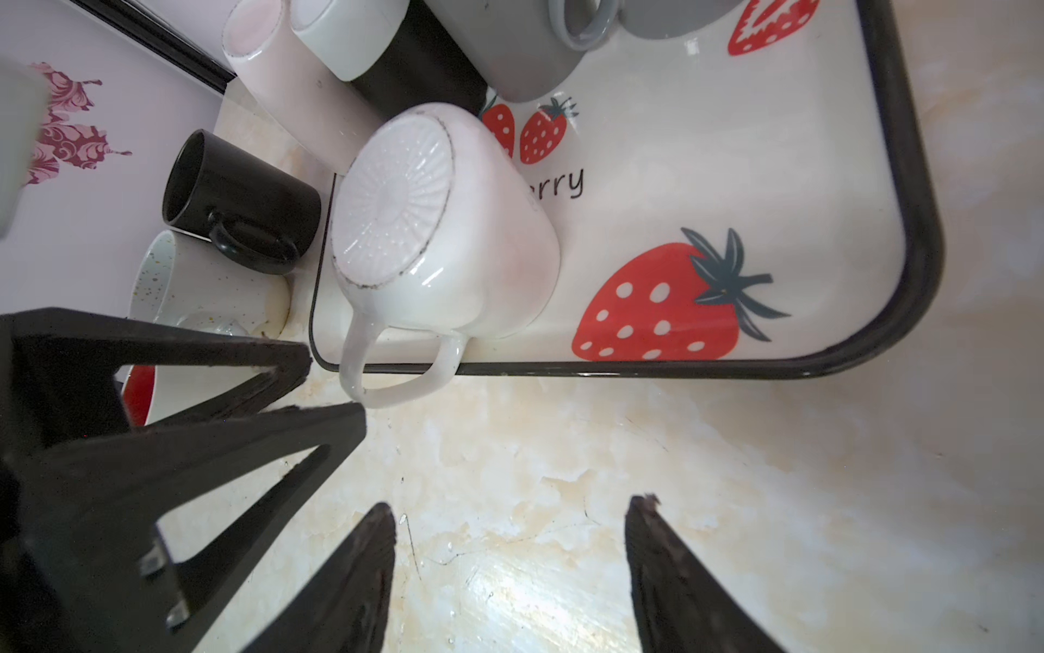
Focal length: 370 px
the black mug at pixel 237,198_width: 8.9 cm.
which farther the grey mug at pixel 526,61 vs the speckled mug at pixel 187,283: The speckled mug.
